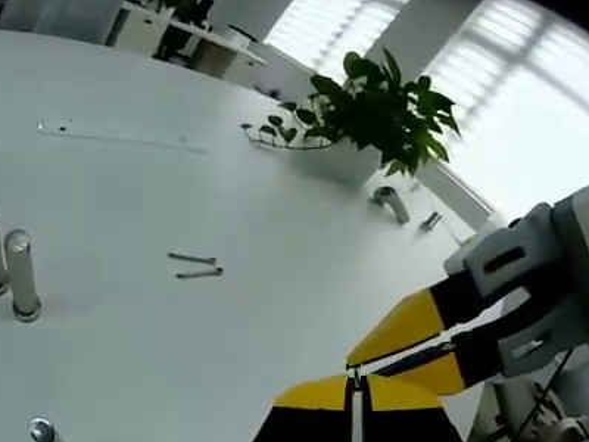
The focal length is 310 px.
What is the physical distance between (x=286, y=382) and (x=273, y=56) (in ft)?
12.924

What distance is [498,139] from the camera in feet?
6.290

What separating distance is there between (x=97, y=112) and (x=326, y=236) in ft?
1.443

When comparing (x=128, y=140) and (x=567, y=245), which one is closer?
(x=567, y=245)

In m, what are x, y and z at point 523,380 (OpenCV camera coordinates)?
(1.017, 0.734, 1.001)

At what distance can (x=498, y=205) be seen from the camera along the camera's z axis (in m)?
1.927

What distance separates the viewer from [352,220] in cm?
63.2

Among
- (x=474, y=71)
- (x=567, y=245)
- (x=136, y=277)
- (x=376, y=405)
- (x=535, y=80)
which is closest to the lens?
(x=376, y=405)

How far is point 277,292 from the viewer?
33.2cm

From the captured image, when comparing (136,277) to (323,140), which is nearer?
(136,277)

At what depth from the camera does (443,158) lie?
0.696m

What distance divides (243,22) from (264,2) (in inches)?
17.76

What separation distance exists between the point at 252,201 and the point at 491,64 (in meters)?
2.490

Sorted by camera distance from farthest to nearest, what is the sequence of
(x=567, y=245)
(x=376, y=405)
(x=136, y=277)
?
(x=136, y=277) → (x=567, y=245) → (x=376, y=405)

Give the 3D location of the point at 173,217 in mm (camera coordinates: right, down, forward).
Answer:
(-139, -6, 337)

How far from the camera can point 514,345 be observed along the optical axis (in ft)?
0.355

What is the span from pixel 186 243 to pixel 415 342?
0.855ft

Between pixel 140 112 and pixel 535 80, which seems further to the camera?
pixel 535 80

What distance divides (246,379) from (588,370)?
170.8cm

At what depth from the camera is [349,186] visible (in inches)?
32.23

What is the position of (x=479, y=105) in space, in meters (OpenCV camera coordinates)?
(1.390, -0.937, 2.004)

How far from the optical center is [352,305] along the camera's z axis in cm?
38.5

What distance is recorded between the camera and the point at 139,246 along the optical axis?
27.6cm
